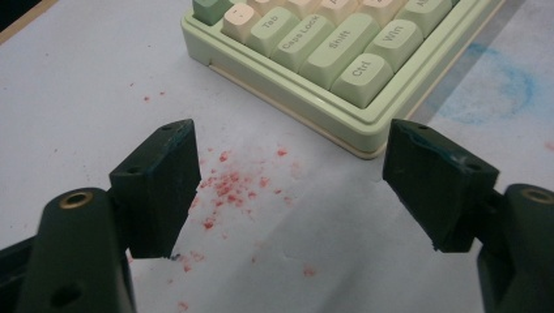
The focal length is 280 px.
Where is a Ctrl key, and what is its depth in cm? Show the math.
Position in the image: (366, 76)
Opposite edges: (346, 100), (381, 58)
Size in the image = √((381 − 346)² + (100 − 58)²) = 55 px
Physical size ≈ 2.3 cm
Depth = focal length × physical size / size in the image = 280 × 2.3 / 55 = 11.7 cm
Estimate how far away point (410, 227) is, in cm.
11.3
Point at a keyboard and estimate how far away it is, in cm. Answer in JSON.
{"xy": [342, 60], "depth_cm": 12.6}
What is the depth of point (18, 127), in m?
0.217
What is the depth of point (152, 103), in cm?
18.9
